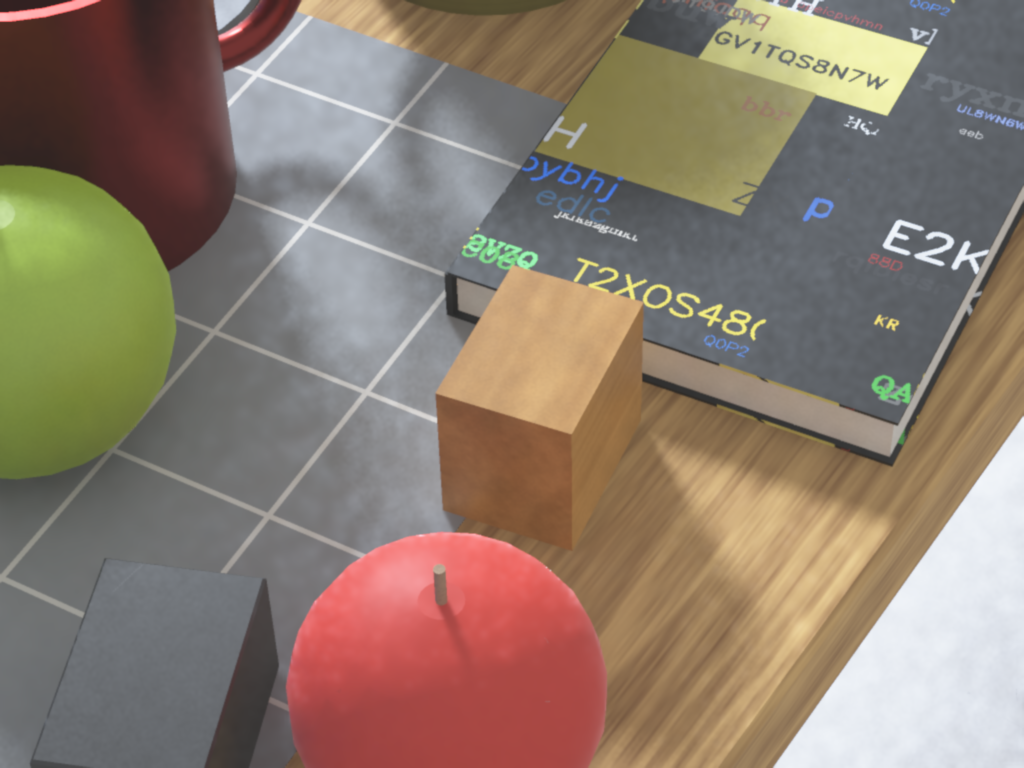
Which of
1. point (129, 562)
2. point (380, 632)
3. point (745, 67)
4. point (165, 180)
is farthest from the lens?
point (745, 67)

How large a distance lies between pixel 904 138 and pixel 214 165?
18.2 cm

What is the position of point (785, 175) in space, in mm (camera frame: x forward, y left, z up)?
(667, -72, 55)

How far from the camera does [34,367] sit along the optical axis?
57.5cm

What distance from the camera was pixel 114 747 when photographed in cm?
52.7

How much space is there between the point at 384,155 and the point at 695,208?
93 mm

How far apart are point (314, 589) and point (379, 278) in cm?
10.4

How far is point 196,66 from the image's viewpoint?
641 millimetres

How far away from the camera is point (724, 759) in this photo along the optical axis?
562 millimetres

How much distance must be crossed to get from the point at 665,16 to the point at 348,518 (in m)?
0.19

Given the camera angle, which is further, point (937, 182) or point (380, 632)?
point (937, 182)

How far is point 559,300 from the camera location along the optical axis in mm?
601

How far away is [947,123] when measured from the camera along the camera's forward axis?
2.230ft

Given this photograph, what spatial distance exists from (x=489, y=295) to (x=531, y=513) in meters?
0.07

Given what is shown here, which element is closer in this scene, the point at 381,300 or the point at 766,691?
the point at 766,691

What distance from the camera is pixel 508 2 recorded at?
2.417 feet

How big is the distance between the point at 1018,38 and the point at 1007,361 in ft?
0.36

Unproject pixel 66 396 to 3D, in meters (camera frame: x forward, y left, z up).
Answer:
(0.581, 0.102, -0.003)

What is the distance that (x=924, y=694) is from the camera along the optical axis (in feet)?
4.66

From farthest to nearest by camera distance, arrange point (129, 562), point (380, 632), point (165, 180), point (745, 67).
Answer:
point (745, 67) > point (165, 180) > point (129, 562) > point (380, 632)

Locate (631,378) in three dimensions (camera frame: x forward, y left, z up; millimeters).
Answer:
(610, -29, 1)

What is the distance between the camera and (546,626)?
0.52m

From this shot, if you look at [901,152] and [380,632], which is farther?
[901,152]
